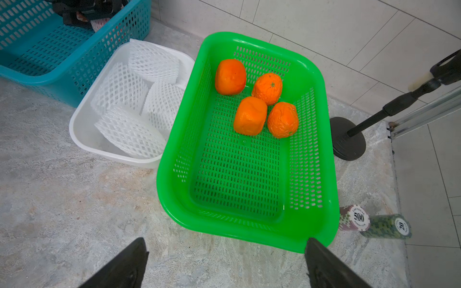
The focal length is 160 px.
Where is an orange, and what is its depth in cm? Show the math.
Position in the image: (252, 110)
Edge pixels: (236, 112), (265, 121)
Apparent size = √((265 - 236)² + (121 - 112)²) = 30 px
Physical size ≈ 6.1 cm
Distance from the camera = focal length × physical size / apparent size = 160 × 6.1 / 30 = 32.5 cm
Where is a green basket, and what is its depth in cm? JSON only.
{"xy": [248, 188], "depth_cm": 32.8}
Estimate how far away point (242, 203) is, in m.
0.316
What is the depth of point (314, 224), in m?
0.251
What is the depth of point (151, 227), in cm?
27.7
